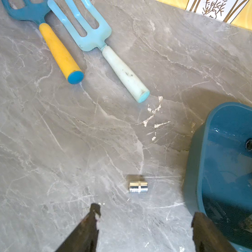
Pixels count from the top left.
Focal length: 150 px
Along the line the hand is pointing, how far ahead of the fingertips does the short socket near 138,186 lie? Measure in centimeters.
9.2
